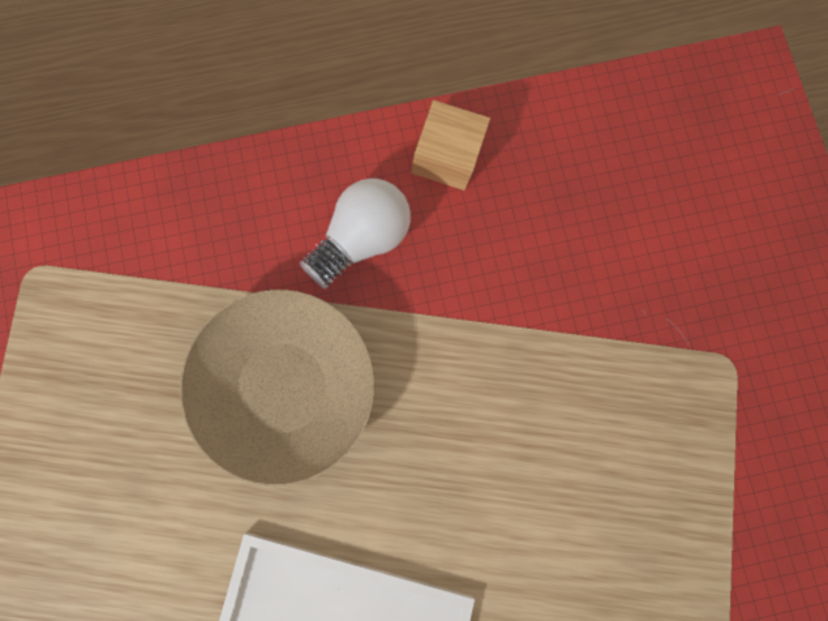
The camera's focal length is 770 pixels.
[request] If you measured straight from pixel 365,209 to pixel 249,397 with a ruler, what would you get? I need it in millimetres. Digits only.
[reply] 148
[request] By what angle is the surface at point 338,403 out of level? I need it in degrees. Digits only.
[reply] 36
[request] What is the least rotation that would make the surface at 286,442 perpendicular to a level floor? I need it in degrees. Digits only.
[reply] 56
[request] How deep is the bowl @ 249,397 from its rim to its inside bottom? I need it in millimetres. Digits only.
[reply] 31
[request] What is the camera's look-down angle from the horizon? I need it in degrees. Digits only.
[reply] 81
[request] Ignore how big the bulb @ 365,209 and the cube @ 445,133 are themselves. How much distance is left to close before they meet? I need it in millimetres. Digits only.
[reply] 23
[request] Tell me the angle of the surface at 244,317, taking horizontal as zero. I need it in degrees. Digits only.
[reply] 46
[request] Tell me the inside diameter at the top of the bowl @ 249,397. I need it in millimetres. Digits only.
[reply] 120
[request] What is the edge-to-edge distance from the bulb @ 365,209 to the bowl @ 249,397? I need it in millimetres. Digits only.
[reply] 11
